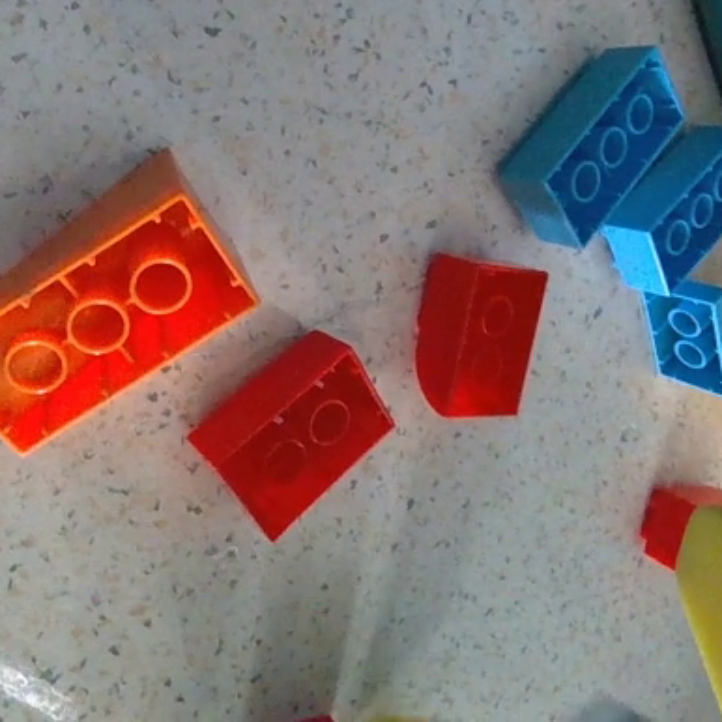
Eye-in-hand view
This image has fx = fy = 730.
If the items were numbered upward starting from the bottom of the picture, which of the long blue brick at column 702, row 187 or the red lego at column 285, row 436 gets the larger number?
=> the long blue brick
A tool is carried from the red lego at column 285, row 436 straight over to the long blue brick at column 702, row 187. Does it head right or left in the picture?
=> right
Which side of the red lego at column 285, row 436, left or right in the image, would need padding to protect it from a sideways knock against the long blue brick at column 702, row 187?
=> right
